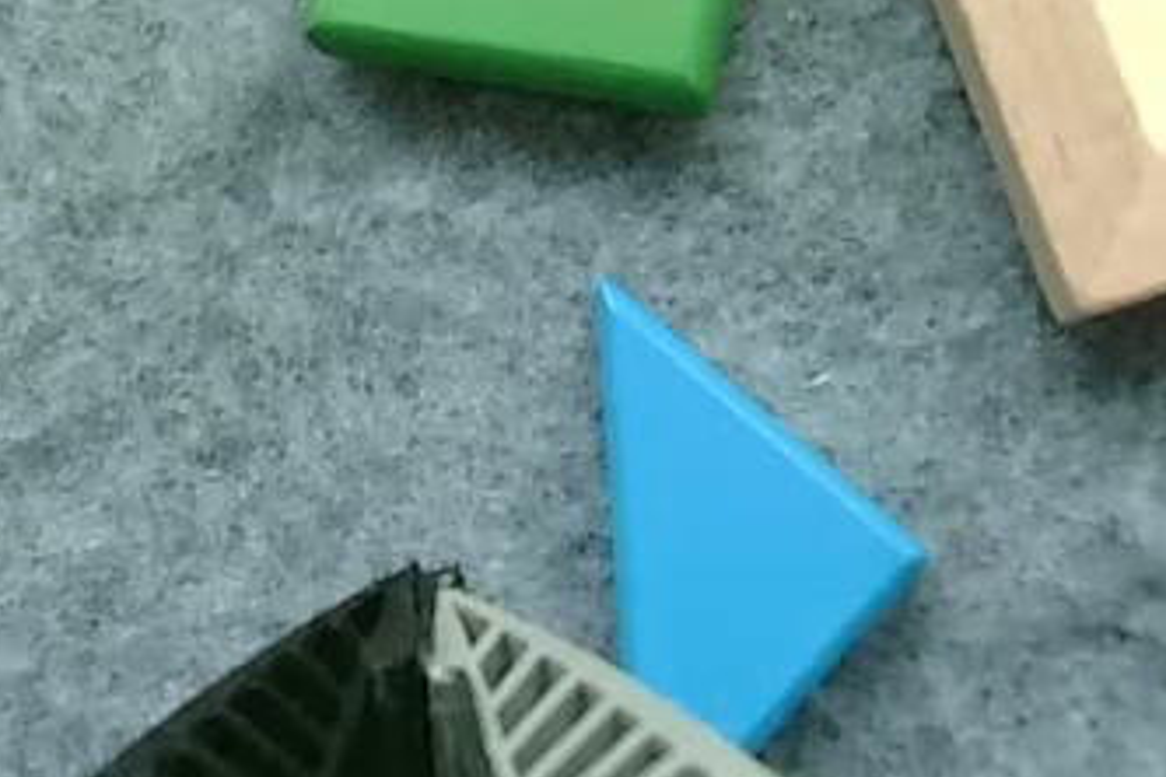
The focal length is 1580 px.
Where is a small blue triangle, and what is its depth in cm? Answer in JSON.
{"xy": [758, 561], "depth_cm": 12.6}
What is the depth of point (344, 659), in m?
0.11
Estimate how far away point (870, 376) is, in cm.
13.4
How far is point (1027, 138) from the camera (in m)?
0.12
